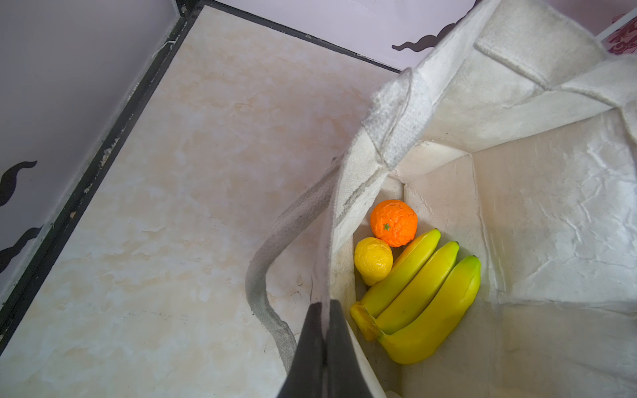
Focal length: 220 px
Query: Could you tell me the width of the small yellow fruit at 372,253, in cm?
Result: About 5.4cm across.
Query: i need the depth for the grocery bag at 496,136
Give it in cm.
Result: Around 22.5cm.
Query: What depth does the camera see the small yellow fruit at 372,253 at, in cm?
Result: 31.0cm, roughly.
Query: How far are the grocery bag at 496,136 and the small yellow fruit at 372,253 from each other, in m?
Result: Around 0.190m.
